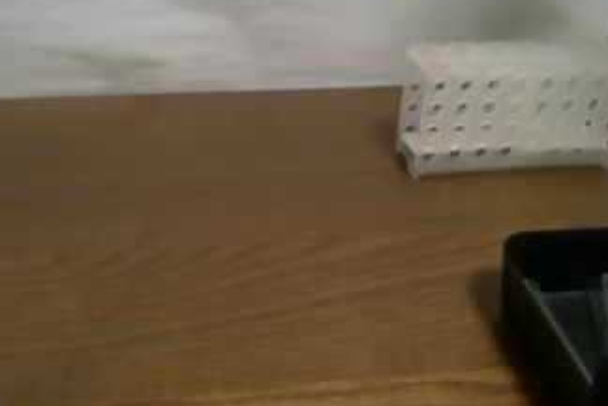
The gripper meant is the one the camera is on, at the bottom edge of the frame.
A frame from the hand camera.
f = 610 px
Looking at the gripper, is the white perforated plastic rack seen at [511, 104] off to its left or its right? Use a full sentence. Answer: Aligning the TCP with the white perforated plastic rack seen at [511, 104] requires a shift to the right.
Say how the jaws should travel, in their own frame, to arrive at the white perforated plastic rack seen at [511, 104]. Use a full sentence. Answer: The fingertips will meet the white perforated plastic rack seen at [511, 104] after a gripper-frame move of 163 mm right, 93 mm down and 380 mm forward.
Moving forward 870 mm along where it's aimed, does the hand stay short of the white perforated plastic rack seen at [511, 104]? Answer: No
